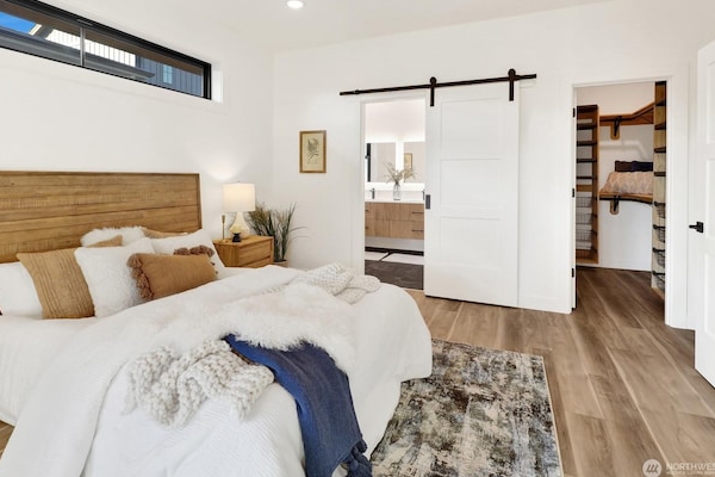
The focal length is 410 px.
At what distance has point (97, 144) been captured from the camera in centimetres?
292

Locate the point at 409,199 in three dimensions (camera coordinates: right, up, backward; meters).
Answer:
(0.90, 0.67, -7.04)

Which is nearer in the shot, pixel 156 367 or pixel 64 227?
pixel 156 367

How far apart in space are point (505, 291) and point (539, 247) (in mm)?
535

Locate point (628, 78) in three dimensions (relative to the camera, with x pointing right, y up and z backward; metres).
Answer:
(2.36, 1.40, -3.54)

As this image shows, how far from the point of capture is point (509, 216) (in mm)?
3988

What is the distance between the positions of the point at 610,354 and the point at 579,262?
3187mm

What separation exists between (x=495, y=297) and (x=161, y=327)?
3.30 meters

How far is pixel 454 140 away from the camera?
416cm

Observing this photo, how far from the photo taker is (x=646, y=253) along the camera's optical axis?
17.8ft

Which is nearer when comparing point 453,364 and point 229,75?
point 453,364

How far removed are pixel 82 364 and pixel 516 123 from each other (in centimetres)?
380

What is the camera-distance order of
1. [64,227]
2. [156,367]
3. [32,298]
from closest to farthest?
[156,367]
[32,298]
[64,227]

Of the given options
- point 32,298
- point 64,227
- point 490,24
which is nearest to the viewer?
point 32,298

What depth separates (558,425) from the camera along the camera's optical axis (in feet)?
6.79

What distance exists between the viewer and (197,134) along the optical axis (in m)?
3.80

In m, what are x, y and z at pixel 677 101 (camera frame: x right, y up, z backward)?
(2.67, 1.14, -3.40)

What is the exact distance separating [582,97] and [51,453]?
21.2 feet

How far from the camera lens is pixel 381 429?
6.29 ft

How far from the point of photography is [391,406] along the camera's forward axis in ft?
6.87

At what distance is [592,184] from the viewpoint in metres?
5.69

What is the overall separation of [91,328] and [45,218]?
4.51 feet

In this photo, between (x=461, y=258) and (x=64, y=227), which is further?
(x=461, y=258)
